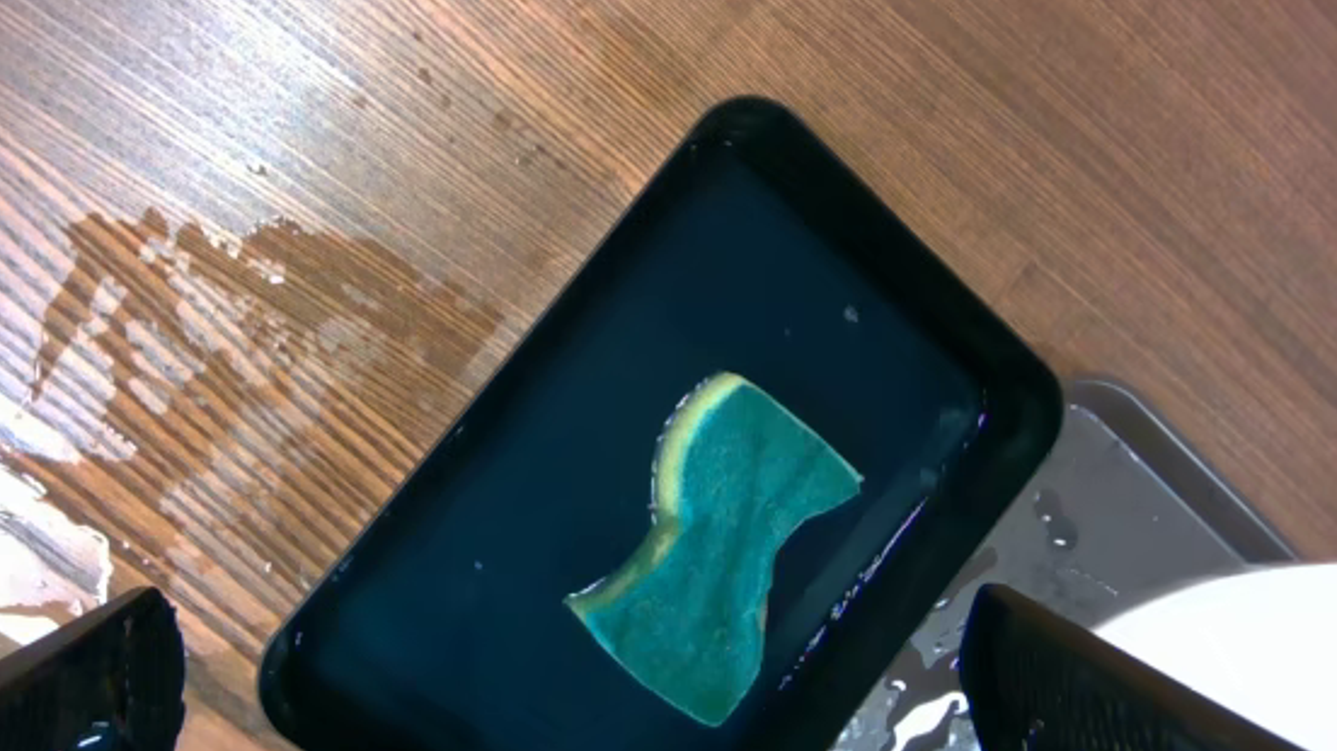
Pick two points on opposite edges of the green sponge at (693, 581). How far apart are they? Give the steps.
Physical size: about 11.0 cm
Edge pixels: (637, 680), (789, 415)
Apparent size = sqrt((789 - 637)^2 + (680 - 415)^2) = 305 px
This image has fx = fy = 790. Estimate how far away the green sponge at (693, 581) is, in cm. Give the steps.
Distance from the camera = focal length * physical size / apparent size = 790 * 11.0 / 305 = 28.5 cm
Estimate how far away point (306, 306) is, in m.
0.28
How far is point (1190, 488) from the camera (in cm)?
35.2
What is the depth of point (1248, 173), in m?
0.36
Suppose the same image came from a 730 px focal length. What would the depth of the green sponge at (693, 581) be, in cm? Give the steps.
Distance from the camera = focal length * physical size / apparent size = 730 * 11.0 / 305 = 26.3 cm
